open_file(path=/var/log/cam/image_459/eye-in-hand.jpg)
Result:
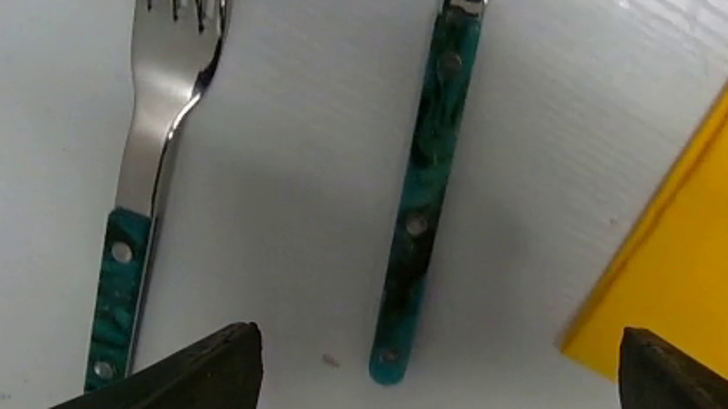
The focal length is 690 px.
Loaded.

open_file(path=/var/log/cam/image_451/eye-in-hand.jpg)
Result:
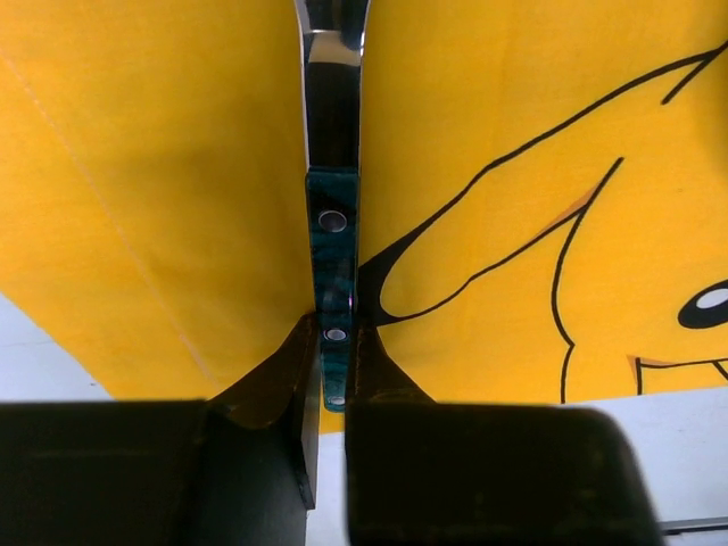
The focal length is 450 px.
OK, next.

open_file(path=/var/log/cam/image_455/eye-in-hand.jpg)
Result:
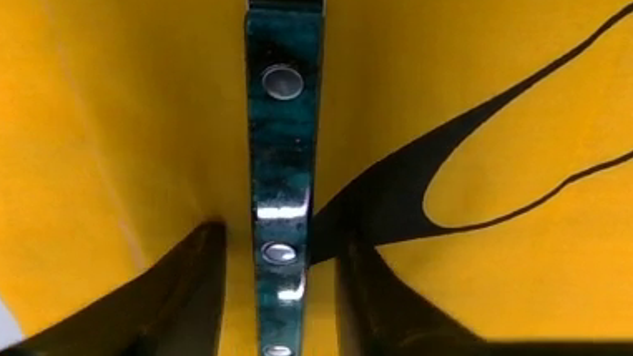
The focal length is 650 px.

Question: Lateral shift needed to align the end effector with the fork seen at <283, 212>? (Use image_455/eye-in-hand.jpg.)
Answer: Right by 0.2 centimeters.

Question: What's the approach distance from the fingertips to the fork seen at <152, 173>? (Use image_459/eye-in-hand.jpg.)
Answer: 6.5 centimeters.

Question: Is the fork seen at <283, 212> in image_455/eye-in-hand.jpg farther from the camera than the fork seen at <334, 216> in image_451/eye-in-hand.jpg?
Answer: Yes.

